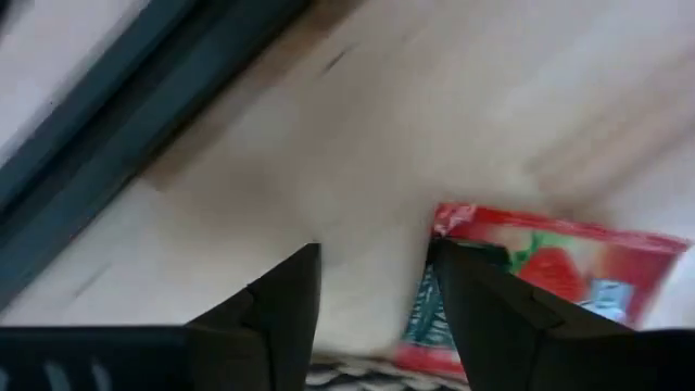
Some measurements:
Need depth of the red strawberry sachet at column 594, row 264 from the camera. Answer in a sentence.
The red strawberry sachet at column 594, row 264 lies at roughly 11 cm from the camera.
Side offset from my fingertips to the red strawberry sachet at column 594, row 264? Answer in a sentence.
The TCP must translate sideways to align with the red strawberry sachet at column 594, row 264, by 7 cm to the right.
